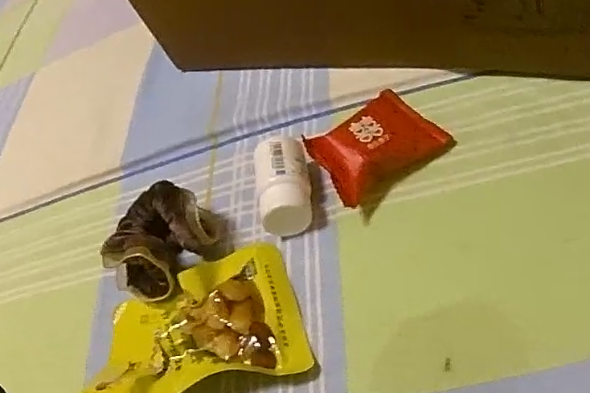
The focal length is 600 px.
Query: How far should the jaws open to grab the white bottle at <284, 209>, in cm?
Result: about 2.6 centimeters
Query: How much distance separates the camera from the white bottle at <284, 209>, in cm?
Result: about 28.4 centimeters
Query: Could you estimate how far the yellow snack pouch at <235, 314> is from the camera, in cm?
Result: about 26.8 centimeters
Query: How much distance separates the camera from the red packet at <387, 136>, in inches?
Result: about 11.4 inches
